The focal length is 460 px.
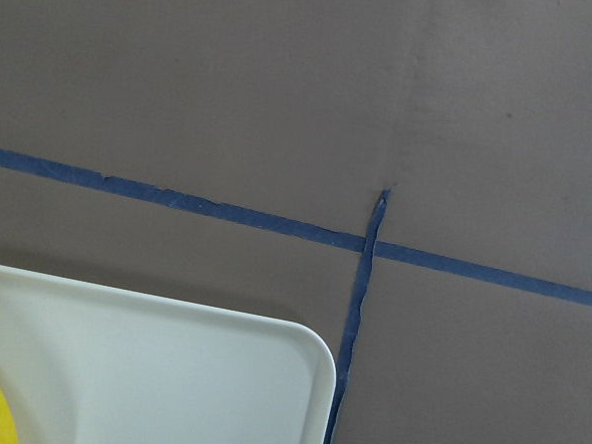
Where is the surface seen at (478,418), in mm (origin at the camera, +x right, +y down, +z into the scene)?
(122, 131, 309)

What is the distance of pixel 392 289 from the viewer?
0.30 m

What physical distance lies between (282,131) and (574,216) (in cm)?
21.5

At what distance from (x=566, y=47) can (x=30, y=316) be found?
0.39m

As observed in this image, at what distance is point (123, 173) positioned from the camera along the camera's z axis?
26.8 centimetres

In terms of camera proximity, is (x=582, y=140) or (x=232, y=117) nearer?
(x=232, y=117)

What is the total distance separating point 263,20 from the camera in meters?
0.29

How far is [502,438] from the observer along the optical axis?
313mm

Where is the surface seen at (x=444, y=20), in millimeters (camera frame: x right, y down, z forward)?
(99, -135, 310)

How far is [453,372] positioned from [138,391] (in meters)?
0.20

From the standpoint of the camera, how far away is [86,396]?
26.0cm

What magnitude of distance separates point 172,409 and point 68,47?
21.7 centimetres

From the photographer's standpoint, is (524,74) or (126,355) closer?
(126,355)

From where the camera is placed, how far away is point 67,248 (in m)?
0.26

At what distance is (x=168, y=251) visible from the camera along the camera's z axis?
0.27 m

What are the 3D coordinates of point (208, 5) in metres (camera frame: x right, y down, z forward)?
(-0.053, -0.131, 0.279)

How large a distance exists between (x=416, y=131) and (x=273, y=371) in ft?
0.58

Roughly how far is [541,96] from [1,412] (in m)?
0.38

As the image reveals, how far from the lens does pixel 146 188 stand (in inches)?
10.63

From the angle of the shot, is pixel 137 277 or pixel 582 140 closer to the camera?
pixel 137 277

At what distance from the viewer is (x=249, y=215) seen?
0.924ft
